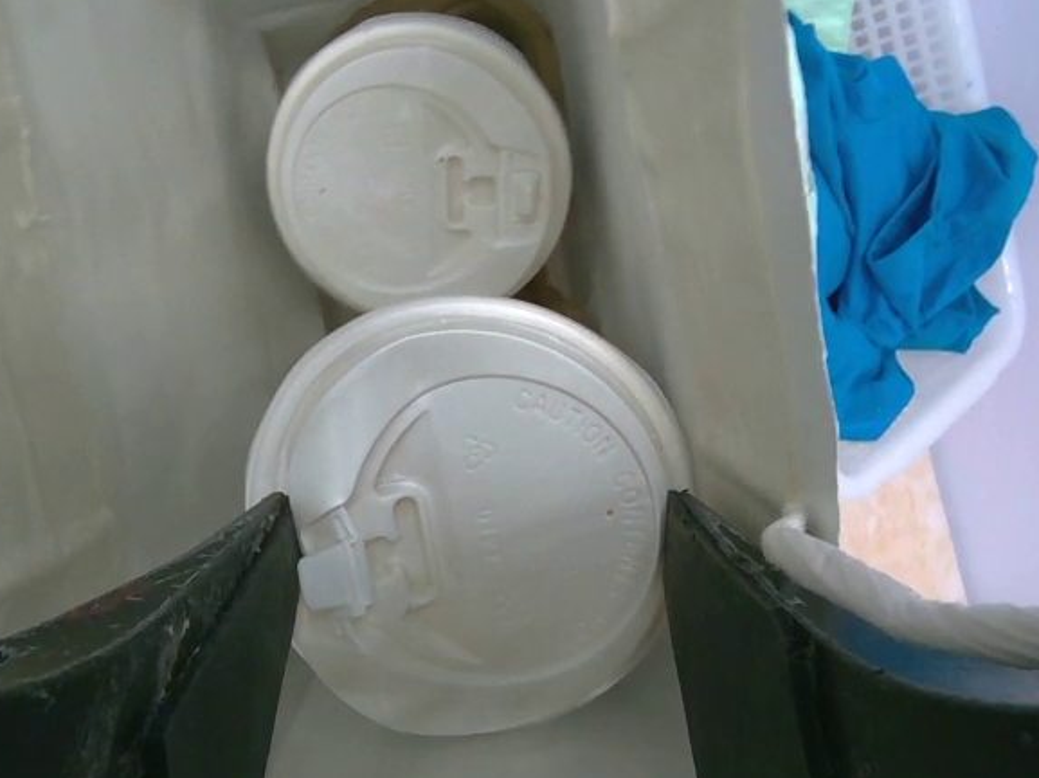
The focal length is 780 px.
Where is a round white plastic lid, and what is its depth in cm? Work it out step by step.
Position in the image: (470, 451)
Edges: (409, 304), (547, 718)
Apparent size = √((547 − 409)² + (718 − 304)²) = 436 px
Physical size ≈ 8.2 cm
Depth = focal length × physical size ÷ apparent size = 780 × 8.2 ÷ 436 = 14.7 cm
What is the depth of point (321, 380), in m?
0.140
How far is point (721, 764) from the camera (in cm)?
10.8
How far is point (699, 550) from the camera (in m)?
0.121
